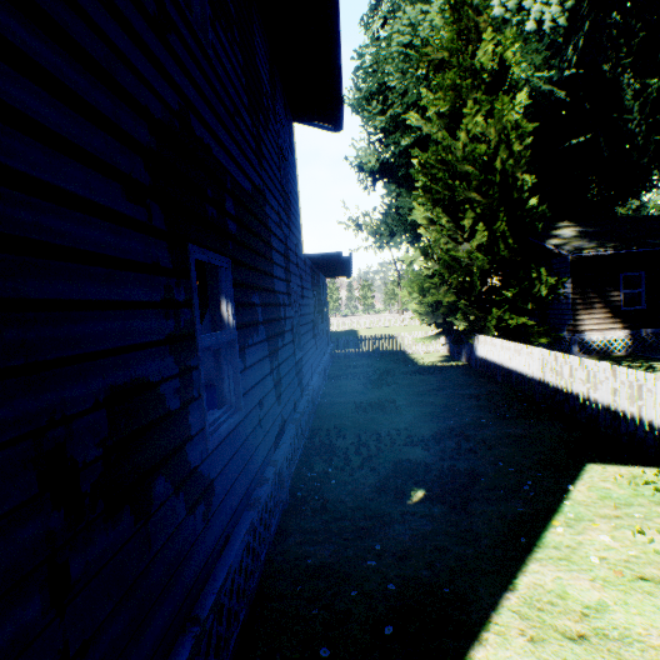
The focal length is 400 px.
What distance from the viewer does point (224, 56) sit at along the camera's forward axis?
4.39 m

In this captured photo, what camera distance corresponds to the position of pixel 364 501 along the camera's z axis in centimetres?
613

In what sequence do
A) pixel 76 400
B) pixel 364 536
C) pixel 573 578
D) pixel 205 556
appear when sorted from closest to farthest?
pixel 76 400, pixel 205 556, pixel 573 578, pixel 364 536

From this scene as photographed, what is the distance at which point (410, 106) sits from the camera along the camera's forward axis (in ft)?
136

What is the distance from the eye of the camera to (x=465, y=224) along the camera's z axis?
15832mm

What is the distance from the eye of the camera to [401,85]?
39.4 m

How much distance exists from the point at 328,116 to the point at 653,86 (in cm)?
3523

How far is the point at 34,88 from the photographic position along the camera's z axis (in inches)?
63.0

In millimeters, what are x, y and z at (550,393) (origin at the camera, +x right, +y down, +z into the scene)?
(5709, 1641, 10257)

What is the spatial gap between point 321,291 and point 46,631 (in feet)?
51.4

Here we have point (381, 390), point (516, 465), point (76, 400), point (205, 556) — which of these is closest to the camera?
point (76, 400)

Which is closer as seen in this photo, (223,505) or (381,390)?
(223,505)

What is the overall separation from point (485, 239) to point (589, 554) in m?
13.3

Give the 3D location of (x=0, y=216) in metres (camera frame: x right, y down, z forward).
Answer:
(-1.14, -0.39, 1.40)

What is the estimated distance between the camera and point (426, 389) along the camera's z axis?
44.4ft

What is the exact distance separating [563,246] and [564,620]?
16.6m

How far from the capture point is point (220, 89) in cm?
416

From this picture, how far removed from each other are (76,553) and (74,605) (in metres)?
0.19

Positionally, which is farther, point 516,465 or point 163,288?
point 516,465

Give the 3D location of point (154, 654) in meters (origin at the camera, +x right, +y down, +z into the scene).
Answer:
(-0.94, 1.74, 2.16)

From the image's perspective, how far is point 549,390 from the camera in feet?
33.7

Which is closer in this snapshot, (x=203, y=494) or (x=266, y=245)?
(x=203, y=494)

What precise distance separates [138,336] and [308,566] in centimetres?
378
